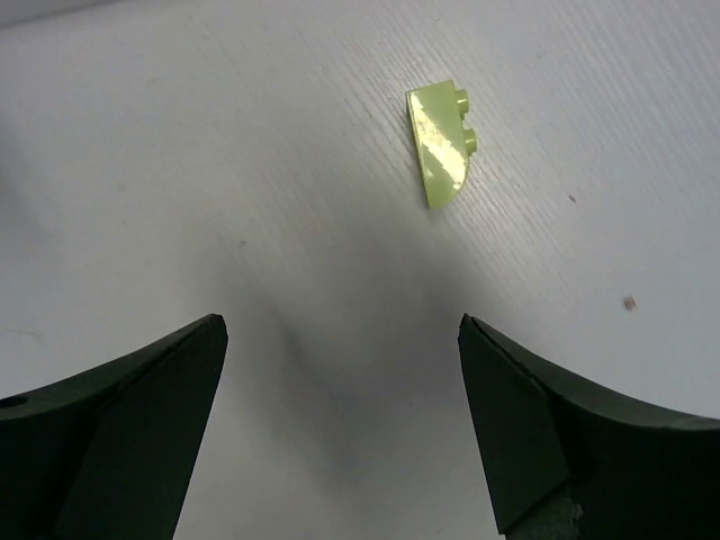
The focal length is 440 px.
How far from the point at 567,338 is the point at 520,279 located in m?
0.036

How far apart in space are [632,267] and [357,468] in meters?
0.168

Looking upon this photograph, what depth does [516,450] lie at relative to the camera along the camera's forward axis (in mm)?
97

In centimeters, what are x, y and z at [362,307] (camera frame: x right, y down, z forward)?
(0.1, 1.5, 21.9)

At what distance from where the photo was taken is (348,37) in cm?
20.1

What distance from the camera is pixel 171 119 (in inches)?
8.57

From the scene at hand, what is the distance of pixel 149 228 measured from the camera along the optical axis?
228mm

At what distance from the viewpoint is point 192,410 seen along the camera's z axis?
12.2cm

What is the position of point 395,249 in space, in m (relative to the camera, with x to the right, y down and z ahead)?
(0.017, -0.013, 0.213)

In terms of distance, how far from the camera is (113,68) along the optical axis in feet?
0.714

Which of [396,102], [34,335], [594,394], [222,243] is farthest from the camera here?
[34,335]

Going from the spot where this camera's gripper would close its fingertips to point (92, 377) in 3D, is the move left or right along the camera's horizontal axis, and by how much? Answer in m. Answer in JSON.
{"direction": "left", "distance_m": 0.049}

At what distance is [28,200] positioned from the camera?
0.235 metres

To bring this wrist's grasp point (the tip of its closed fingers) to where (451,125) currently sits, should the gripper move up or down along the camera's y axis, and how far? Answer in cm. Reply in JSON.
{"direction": "up", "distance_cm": 7.6}

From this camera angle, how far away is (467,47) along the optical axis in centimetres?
19.5

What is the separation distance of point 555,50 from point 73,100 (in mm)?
234

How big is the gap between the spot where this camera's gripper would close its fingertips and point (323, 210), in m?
0.082

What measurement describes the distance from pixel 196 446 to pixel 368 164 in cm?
14.0

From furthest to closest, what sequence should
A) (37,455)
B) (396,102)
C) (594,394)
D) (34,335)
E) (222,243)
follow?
(34,335), (222,243), (396,102), (594,394), (37,455)

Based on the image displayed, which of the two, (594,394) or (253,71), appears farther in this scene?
(253,71)

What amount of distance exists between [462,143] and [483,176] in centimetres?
3.4

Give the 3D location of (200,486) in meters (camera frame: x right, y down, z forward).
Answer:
(-0.090, 0.119, 0.247)

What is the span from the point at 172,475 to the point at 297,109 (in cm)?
16.4

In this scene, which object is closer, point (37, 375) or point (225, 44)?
point (225, 44)

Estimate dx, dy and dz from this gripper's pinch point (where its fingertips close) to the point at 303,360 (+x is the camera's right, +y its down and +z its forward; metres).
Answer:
(-0.023, 0.027, 0.078)

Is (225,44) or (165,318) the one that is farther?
(165,318)

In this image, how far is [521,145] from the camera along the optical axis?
0.650 ft
